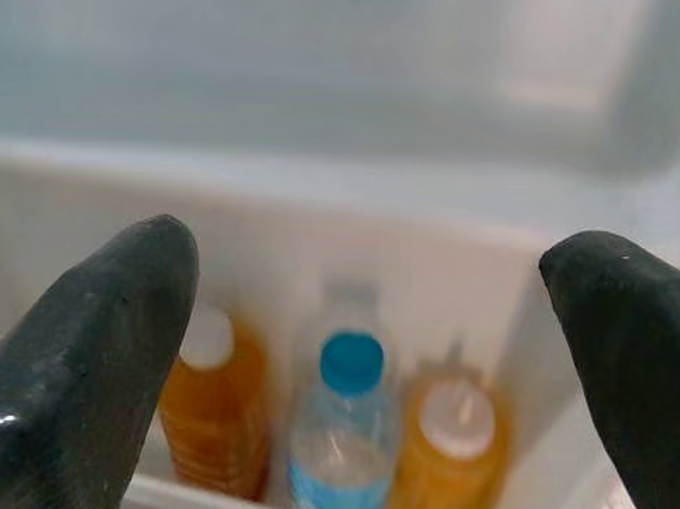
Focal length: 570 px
What depth does the camera see the white cap at pixel <457, 419> at (cm)?
29.0 cm
Width across the white cap at pixel <457, 419>, please. Give it in cm.
3.7 cm
